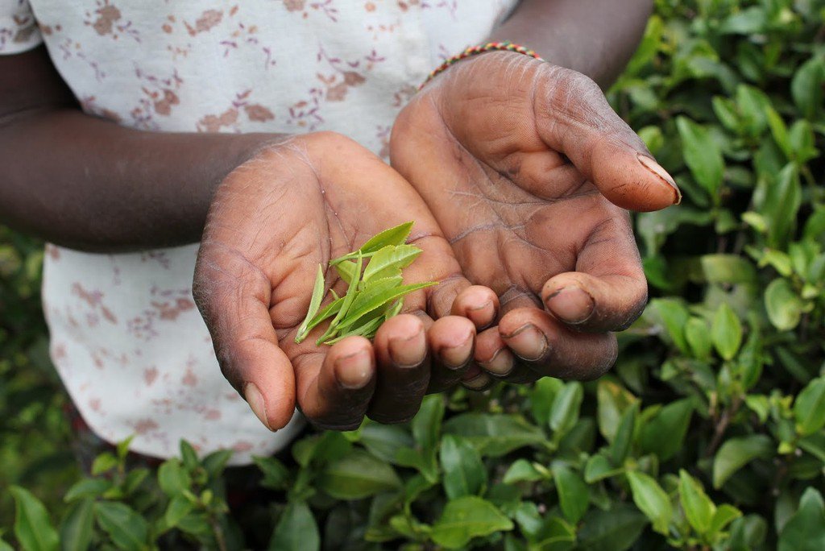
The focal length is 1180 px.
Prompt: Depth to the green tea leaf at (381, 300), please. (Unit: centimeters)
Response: 53.4

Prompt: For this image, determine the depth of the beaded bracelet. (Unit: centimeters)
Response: 58.5

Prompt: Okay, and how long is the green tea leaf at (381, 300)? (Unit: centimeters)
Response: 4.9

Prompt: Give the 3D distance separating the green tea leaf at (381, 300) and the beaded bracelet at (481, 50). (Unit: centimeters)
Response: 14.1

